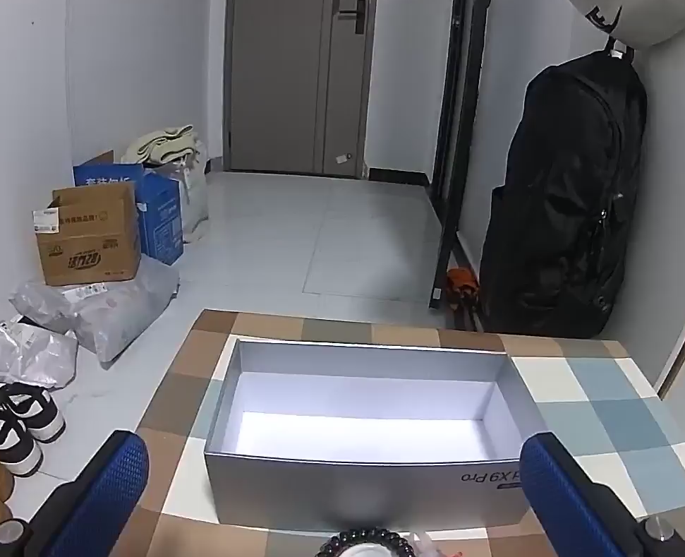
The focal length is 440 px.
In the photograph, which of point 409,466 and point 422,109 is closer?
point 409,466

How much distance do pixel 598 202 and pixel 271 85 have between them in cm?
223.3

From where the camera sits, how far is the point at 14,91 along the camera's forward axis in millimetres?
783

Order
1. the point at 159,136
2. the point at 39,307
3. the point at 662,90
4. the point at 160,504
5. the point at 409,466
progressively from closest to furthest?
1. the point at 409,466
2. the point at 160,504
3. the point at 662,90
4. the point at 39,307
5. the point at 159,136

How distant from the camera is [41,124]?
92.8 centimetres

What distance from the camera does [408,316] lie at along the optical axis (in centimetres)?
123.2

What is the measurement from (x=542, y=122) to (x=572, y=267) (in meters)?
0.211

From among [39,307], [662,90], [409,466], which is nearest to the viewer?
[409,466]

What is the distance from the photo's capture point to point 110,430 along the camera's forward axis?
2.466 feet

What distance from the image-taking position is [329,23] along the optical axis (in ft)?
7.034

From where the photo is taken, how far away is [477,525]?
21.4 centimetres

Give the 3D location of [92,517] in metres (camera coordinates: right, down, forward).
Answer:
(-0.051, 0.048, 0.068)

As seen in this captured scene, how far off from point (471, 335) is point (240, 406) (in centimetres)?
23.4

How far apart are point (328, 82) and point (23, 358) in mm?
2099

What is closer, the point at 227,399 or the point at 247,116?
the point at 227,399

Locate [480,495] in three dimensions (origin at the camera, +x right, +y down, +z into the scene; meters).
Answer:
(0.074, 0.112, 0.200)

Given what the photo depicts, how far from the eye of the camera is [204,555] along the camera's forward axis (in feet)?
0.614

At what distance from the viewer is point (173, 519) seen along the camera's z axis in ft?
0.668

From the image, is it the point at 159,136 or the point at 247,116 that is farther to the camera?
the point at 247,116

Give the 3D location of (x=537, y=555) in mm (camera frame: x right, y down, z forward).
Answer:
(116, 157, 196)

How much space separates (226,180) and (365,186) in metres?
0.790

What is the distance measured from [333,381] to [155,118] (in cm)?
179.2

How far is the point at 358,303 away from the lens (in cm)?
127.7
